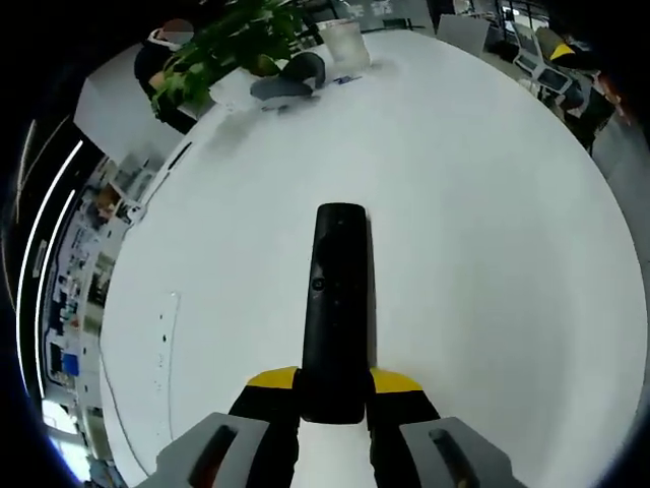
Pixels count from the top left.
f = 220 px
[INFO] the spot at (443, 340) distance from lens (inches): 5
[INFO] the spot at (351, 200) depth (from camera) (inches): 7
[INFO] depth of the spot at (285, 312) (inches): 7
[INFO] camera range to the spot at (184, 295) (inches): 9
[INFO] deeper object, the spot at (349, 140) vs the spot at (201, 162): spot at (201, 162)
